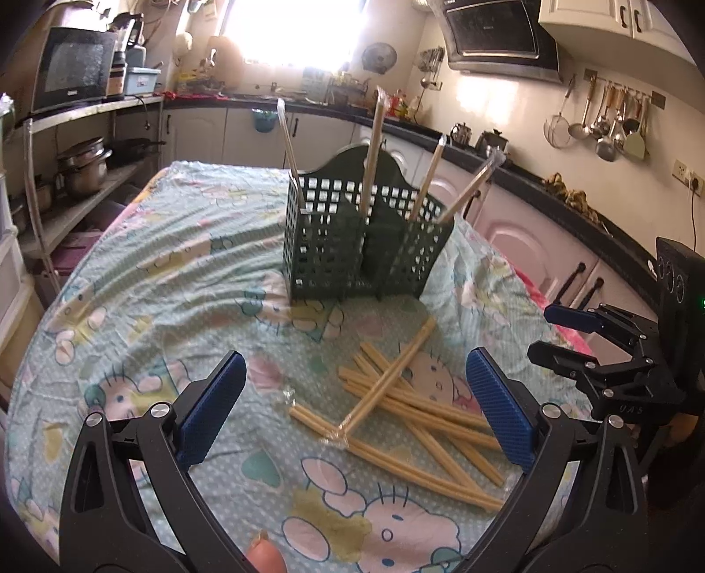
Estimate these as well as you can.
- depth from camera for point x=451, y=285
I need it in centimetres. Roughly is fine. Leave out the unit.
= 38
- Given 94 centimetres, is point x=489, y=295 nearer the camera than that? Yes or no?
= yes
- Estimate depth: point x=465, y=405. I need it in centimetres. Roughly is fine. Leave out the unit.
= 22
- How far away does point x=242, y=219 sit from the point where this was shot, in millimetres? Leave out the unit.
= 405
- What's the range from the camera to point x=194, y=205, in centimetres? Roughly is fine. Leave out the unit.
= 41
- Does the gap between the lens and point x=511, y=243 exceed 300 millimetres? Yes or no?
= yes
